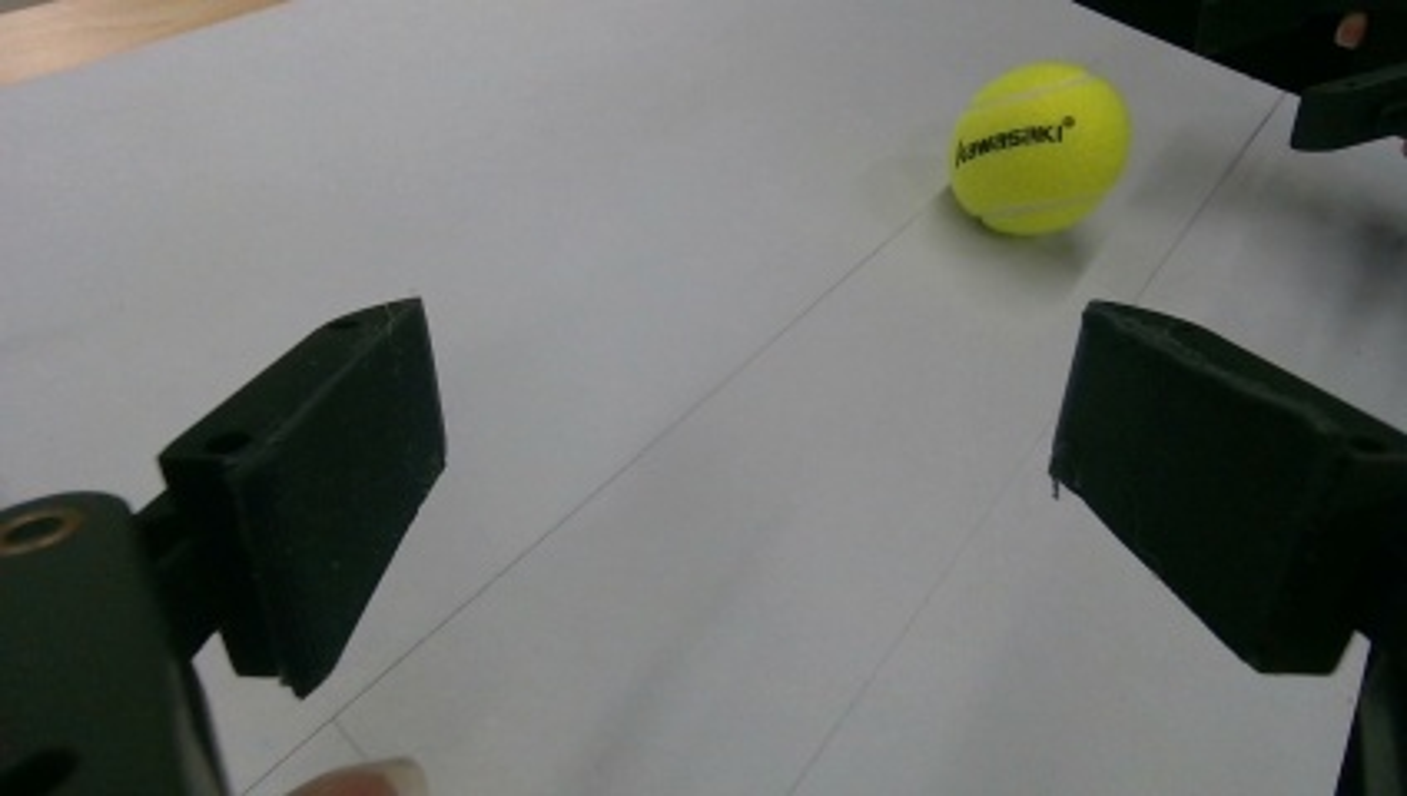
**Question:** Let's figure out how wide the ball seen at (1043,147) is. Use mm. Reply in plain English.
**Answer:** For the ball seen at (1043,147), the width is 64 millimeters.

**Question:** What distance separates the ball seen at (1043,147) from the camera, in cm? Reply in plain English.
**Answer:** Seen from the camera, the ball seen at (1043,147) lies at a depth of 26.6 centimeters.

